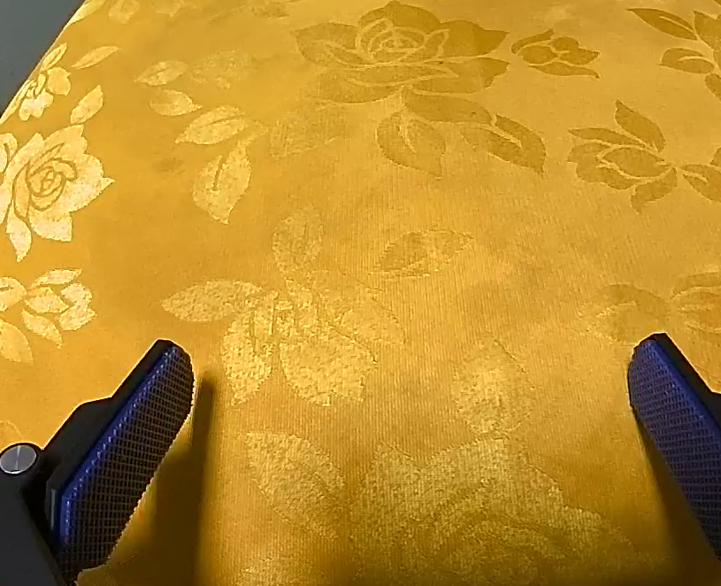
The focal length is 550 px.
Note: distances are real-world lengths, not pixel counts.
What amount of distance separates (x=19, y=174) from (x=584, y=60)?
0.738 feet

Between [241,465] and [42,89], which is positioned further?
[42,89]

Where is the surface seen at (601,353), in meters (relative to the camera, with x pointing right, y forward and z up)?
(0.056, 0.119, -0.016)

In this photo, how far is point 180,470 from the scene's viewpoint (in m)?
0.12

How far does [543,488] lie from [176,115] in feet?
0.56

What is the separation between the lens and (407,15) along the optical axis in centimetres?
19.8

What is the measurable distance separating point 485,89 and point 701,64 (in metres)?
0.09

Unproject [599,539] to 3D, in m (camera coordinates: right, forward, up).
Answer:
(0.048, 0.098, -0.054)

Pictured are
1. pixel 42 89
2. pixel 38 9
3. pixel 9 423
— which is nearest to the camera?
pixel 9 423

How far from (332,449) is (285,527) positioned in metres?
0.02

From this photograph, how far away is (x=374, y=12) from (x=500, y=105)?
0.255 ft

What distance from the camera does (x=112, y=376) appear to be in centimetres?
13.6

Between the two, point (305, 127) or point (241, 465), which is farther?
point (305, 127)

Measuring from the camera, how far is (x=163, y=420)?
100mm

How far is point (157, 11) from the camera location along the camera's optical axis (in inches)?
9.29

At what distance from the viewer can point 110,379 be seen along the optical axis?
136 millimetres

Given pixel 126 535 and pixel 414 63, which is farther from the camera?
pixel 414 63

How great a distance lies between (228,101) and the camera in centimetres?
18.6

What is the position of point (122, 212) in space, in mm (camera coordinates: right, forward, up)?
(-79, 166, 24)

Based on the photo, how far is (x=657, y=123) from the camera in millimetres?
150

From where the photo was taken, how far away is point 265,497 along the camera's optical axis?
11.6cm

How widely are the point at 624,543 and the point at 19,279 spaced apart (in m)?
0.19

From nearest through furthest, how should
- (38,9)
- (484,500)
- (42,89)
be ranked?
(484,500), (42,89), (38,9)
